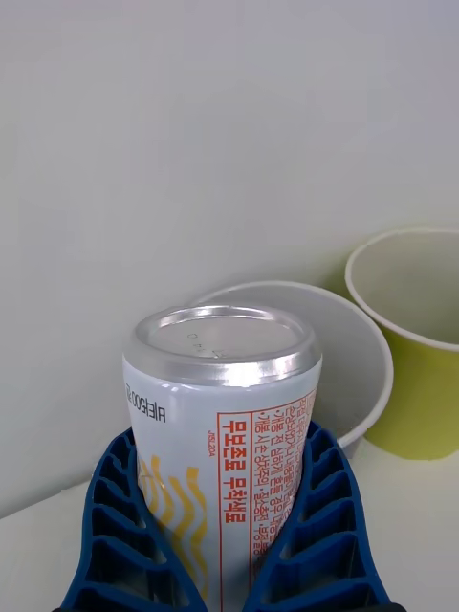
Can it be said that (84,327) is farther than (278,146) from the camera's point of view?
Yes

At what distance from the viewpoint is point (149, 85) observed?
288 millimetres

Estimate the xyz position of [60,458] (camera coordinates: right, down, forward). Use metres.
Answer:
(-0.211, 0.190, 0.471)

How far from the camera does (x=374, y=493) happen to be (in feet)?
1.491

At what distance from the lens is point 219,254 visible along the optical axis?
1.297 feet

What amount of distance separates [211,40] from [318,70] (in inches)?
4.02

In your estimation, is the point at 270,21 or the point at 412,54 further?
the point at 412,54

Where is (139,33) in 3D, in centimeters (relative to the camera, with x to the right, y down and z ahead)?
(-6.4, -19.7, 26.8)

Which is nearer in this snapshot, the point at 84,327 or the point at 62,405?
the point at 84,327

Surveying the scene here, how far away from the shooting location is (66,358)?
0.393 meters

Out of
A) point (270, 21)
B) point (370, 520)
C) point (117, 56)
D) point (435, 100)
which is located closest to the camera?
point (117, 56)

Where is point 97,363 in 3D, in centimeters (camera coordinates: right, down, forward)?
(-14.4, 6.1, 41.2)

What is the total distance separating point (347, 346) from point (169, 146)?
0.821 ft

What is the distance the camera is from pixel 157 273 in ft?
1.244

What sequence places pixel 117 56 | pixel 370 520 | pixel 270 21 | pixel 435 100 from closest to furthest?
1. pixel 117 56
2. pixel 270 21
3. pixel 435 100
4. pixel 370 520

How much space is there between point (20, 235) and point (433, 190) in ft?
1.470

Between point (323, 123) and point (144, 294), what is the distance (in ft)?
0.795

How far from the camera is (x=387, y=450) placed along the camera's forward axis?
0.490 meters

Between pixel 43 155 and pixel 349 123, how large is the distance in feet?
0.922

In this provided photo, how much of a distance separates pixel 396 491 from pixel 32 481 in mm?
454

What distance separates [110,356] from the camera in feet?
1.357

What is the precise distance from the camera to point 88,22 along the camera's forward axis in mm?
254

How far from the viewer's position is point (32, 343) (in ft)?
1.211
